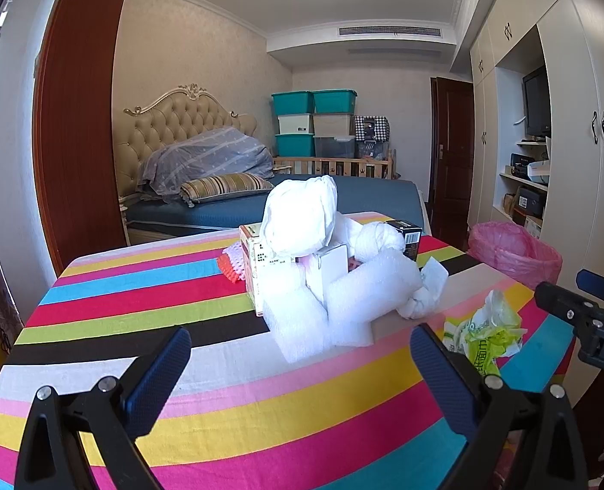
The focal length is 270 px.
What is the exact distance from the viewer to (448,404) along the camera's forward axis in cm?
6.7

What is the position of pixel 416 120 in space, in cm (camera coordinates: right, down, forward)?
(179.5, -197.9, 357.9)

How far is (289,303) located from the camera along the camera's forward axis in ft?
0.855

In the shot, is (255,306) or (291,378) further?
(255,306)

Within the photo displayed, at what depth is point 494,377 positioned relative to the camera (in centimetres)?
6.1

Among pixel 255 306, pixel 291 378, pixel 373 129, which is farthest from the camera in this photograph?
pixel 373 129

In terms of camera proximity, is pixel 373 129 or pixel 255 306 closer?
pixel 255 306

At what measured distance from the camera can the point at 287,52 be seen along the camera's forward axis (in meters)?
3.305

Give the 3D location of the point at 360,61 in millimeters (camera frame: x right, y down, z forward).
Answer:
(965, -3046, 3534)

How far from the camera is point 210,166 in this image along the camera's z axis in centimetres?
186.7

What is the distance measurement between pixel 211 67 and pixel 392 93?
2764 millimetres

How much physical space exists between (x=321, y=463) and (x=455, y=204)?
4.180m

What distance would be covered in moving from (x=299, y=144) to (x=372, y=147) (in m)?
1.040

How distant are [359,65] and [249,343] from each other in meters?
4.630

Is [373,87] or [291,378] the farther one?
[373,87]

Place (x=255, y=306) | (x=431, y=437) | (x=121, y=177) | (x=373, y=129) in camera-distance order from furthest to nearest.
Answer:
(x=373, y=129) > (x=121, y=177) > (x=255, y=306) > (x=431, y=437)

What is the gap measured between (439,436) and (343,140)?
3.587m

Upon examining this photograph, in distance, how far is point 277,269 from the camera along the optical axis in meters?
0.290

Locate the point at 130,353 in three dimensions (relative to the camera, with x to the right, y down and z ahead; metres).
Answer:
(-0.187, 0.116, 0.226)

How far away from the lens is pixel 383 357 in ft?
0.766

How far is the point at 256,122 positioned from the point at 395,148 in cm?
221.3

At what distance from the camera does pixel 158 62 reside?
1722 mm

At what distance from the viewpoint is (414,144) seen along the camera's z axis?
3739 mm
